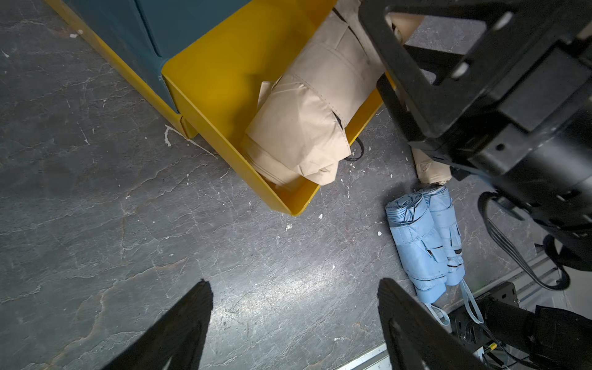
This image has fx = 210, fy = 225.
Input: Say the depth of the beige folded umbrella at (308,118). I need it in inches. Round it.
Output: approximately 6 in
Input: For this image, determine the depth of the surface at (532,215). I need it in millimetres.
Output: approximately 120 mm
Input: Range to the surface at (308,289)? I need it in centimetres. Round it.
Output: approximately 29 cm
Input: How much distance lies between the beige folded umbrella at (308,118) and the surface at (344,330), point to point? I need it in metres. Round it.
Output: approximately 0.30 m
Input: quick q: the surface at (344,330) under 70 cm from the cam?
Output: yes
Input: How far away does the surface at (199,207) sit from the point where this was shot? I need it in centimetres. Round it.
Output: approximately 25 cm
